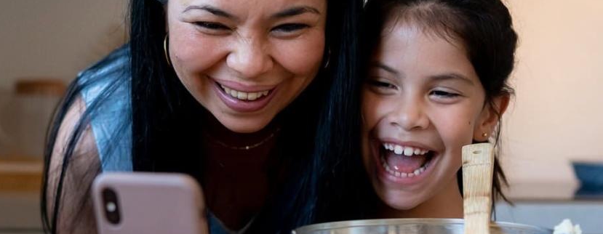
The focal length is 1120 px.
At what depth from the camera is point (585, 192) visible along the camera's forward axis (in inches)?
99.2

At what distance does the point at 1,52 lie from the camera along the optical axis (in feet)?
9.08

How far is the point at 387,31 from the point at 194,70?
22cm

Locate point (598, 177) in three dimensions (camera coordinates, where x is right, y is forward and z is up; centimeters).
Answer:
(66, 257, -13)

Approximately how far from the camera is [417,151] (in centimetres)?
122

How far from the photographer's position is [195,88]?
3.99 ft

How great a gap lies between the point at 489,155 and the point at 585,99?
210cm

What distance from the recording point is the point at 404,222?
2.94ft

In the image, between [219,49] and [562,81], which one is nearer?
[219,49]

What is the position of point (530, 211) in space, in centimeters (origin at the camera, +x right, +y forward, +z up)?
(46, 232, -19)

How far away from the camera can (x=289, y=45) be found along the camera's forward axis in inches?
45.7

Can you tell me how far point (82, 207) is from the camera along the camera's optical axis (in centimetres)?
141

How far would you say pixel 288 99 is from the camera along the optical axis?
123 cm

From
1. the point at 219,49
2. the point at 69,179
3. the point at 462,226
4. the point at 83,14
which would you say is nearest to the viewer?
the point at 462,226

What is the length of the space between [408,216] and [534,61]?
163 centimetres

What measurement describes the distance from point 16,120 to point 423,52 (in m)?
1.69

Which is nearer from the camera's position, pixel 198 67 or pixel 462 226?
pixel 462 226

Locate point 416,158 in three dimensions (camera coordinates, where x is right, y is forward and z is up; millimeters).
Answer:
(125, 1244, -45)

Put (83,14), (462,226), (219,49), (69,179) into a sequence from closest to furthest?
(462,226), (219,49), (69,179), (83,14)

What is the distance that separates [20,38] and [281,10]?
1.76m

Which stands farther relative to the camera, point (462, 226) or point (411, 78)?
point (411, 78)

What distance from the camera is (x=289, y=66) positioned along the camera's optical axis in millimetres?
1160

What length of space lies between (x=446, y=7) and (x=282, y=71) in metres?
0.20
